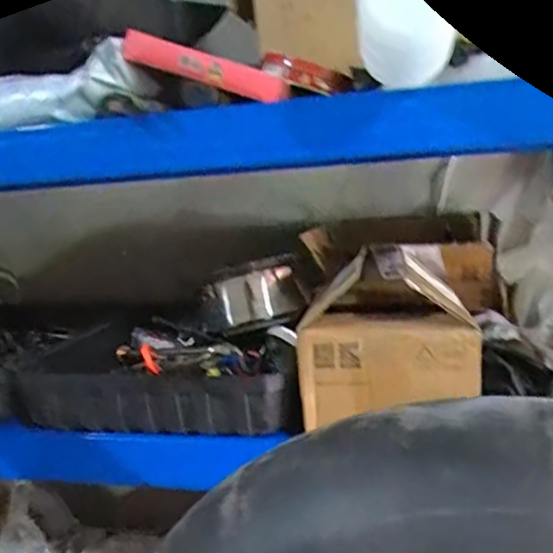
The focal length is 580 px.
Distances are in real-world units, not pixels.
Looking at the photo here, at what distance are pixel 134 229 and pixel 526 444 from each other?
87.4 centimetres

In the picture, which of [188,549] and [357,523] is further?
[188,549]

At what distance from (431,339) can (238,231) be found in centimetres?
69.2

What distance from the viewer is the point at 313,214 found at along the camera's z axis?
0.862m

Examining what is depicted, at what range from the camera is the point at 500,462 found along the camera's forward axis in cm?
25.6

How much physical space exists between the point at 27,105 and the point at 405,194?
0.495 metres

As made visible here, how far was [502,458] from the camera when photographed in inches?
10.09

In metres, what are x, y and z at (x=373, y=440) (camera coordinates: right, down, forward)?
(0.048, 0.081, 0.288)

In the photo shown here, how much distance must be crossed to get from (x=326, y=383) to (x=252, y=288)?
197mm

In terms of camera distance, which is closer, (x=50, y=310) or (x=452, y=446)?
(x=452, y=446)

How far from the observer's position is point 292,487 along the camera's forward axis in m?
0.294

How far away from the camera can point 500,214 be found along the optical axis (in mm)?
828

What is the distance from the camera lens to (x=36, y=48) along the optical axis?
1.972 ft

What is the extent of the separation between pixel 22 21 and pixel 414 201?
535 millimetres

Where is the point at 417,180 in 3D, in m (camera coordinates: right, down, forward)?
(0.198, -0.135, 0.819)

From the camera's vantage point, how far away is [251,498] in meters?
0.302

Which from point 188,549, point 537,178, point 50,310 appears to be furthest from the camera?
point 50,310

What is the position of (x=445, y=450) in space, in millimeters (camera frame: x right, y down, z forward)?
(78, 80, 269)

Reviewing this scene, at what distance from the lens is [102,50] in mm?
498

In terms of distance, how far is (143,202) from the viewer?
3.261 feet

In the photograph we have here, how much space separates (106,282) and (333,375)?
0.701 metres

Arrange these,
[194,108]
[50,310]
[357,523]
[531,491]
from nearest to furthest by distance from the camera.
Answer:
1. [531,491]
2. [357,523]
3. [194,108]
4. [50,310]

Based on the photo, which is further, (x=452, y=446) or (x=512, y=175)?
(x=512, y=175)
